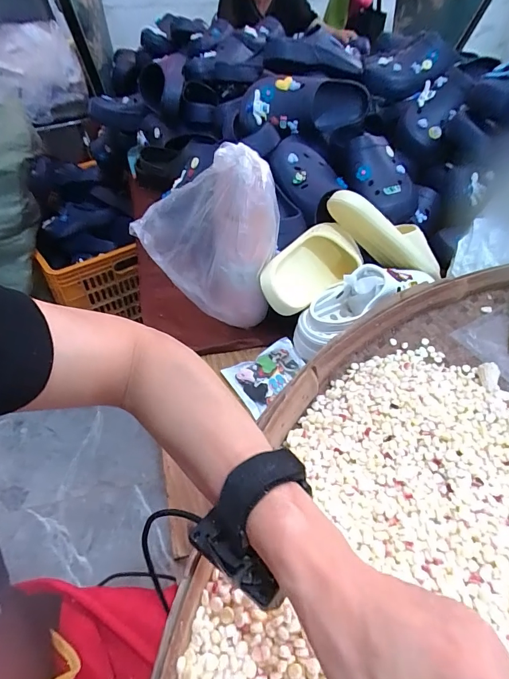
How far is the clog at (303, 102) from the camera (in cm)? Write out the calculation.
Edge pixels: (239, 104), (369, 107)
Real size ≈ 26.6 cm
Size in pixels = √((369 − 239)² + (107 − 104)²) = 130 px
Focal length ≈ 390 px
Depth = focal length × real size / size in pixels = 390 × 26.6 / 130 = 79.8 cm
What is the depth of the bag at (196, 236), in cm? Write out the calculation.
Edge pixels: (162, 198), (264, 318)
Real size ≈ 21.8 cm
Size in pixels = √((264 − 162)² + (318 − 198)²) = 157 px
Depth = focal length × real size / size in pixels = 390 × 21.8 / 157 = 54.2 cm
